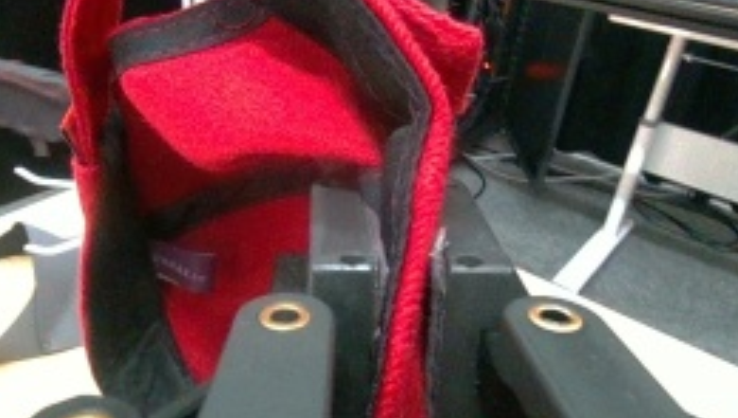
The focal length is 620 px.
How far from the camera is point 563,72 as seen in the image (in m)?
1.738

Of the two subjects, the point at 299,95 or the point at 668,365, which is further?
the point at 668,365

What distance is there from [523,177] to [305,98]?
2.152 m

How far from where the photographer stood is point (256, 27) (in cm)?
14.2

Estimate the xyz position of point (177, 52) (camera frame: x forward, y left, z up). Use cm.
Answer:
(14.4, 4.6, 3.7)

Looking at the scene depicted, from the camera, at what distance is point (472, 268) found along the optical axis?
0.081 meters

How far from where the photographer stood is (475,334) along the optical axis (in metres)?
0.083

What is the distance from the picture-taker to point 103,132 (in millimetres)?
146

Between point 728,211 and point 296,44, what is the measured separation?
7.573 feet

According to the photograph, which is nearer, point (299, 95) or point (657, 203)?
point (299, 95)

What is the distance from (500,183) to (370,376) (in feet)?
7.004

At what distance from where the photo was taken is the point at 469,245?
0.087m

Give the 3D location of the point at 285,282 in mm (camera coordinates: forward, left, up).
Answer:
(93, 13, -11)

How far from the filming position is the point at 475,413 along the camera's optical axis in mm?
86

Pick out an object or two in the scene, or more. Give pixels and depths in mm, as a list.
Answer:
- cap (262,137): 133 mm

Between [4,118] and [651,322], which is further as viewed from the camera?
[651,322]

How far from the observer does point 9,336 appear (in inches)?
18.71

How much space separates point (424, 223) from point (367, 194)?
0.029 metres
